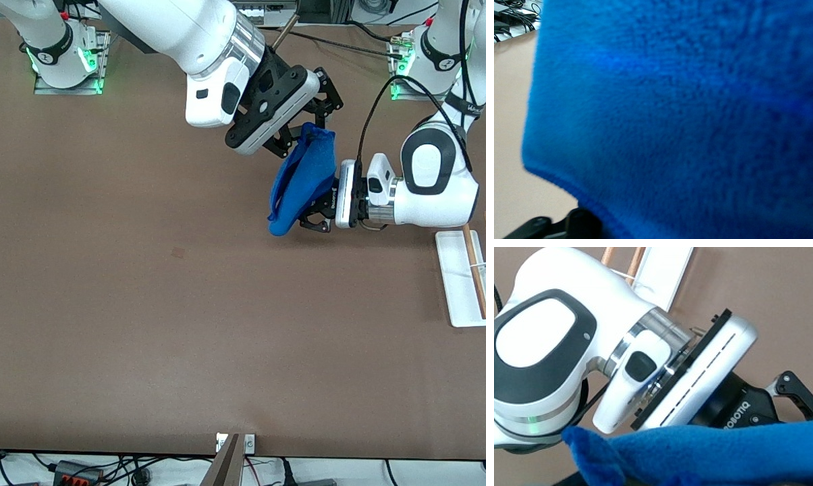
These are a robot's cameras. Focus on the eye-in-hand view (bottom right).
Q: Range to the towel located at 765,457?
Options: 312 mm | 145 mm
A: 145 mm
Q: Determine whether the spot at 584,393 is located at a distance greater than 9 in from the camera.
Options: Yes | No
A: Yes
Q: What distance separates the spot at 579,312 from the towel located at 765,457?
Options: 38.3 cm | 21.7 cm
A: 21.7 cm
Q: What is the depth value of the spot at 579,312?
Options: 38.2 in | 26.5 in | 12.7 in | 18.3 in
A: 12.7 in
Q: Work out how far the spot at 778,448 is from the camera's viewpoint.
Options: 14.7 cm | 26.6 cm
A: 14.7 cm
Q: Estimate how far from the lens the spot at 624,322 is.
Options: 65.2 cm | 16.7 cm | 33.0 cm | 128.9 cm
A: 33.0 cm
